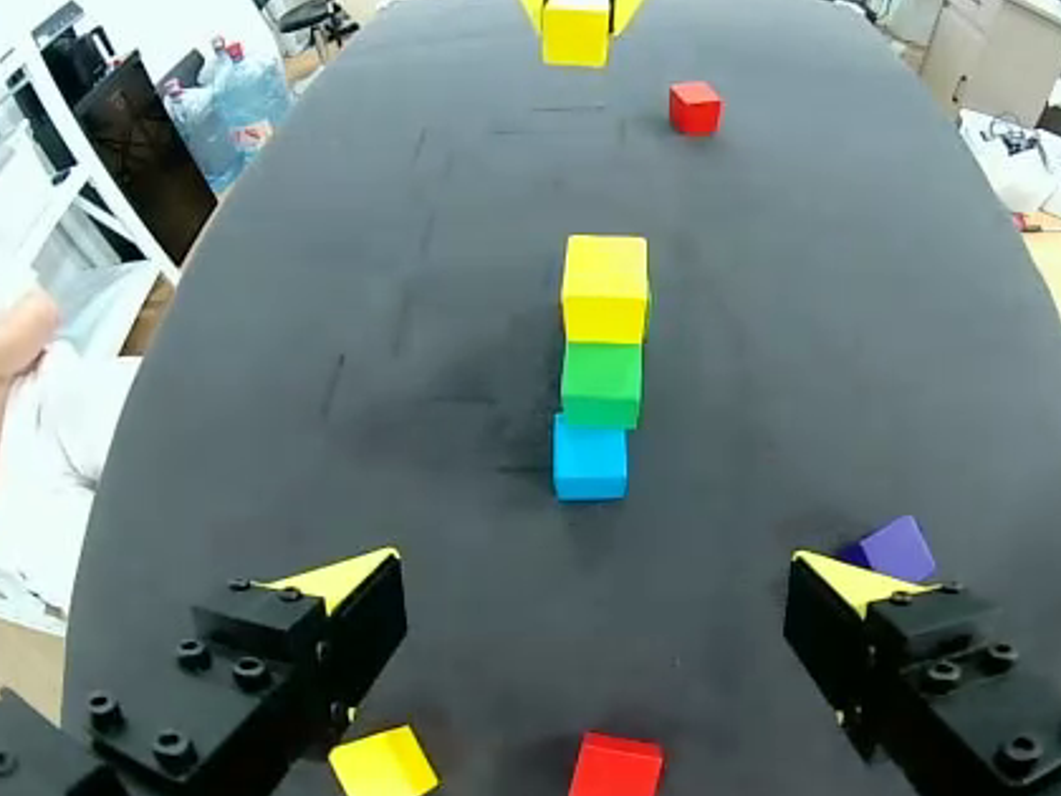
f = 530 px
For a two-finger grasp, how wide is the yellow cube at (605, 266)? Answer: around 3.1 cm
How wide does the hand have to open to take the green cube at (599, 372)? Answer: around 3.0 cm
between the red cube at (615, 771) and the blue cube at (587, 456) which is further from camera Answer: the blue cube
